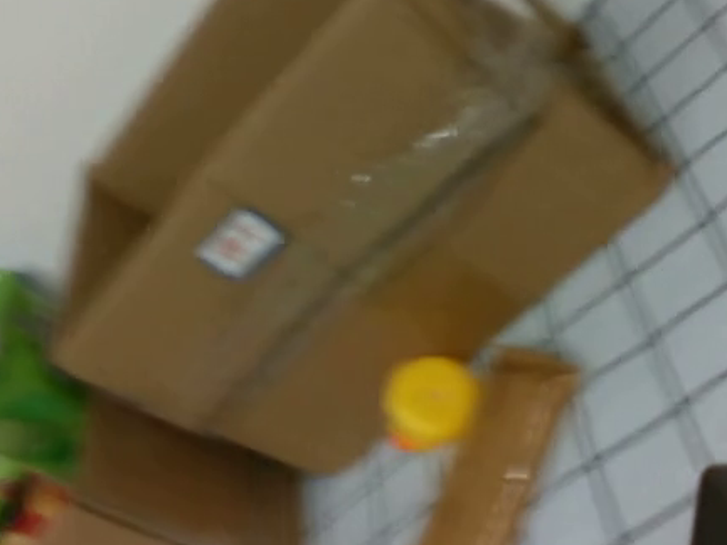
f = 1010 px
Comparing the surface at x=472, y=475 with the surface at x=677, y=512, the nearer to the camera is the surface at x=677, y=512.
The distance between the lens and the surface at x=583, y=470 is 0.42 meters.
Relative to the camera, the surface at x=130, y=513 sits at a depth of 0.49 meters.
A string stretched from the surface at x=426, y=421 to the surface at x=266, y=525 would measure 0.12 meters.
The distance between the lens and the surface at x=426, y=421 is 0.48 meters.
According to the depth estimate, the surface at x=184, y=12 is 0.57 meters from the camera.
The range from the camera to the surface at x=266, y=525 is 0.54 meters.
